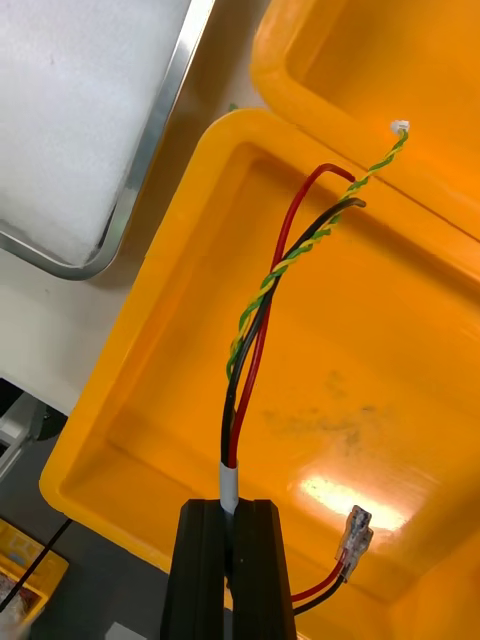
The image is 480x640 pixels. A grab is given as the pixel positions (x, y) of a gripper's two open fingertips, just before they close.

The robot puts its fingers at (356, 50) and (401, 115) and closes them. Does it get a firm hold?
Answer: No

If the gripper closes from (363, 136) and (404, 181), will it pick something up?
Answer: Yes

